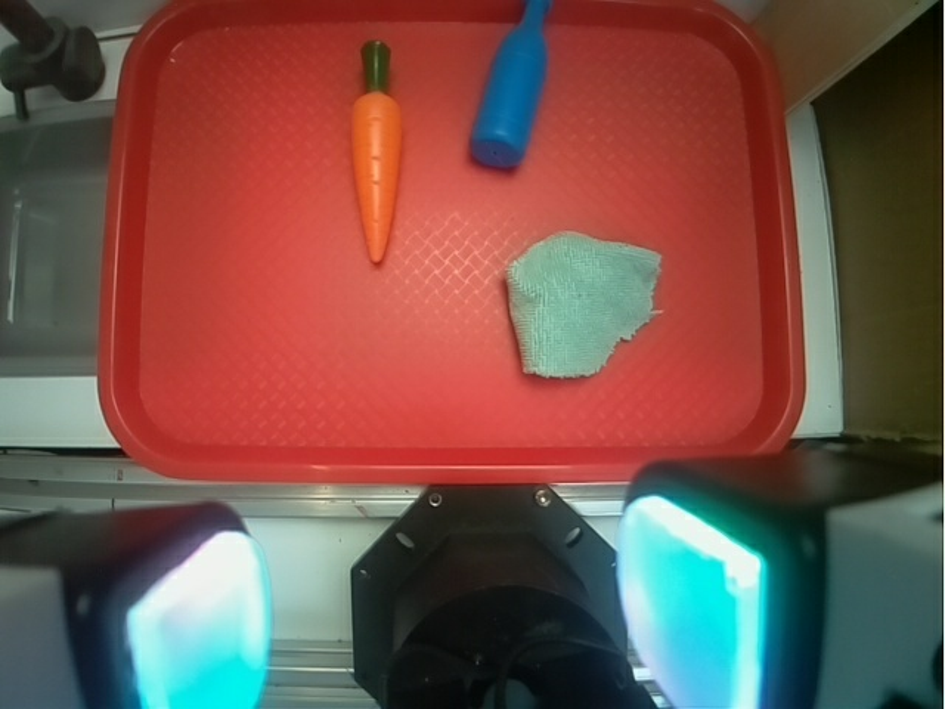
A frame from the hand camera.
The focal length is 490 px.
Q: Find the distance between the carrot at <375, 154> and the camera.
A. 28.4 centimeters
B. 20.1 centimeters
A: A
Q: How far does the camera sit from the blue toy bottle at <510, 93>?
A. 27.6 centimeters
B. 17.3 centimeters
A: A
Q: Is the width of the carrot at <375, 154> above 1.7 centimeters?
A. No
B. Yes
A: B
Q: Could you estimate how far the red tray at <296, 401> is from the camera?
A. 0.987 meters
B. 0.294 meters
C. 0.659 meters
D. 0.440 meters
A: B
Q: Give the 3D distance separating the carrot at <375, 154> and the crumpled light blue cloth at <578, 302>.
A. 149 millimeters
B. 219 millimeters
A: A
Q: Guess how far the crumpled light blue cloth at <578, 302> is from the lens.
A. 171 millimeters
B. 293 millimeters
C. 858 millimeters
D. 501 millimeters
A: B
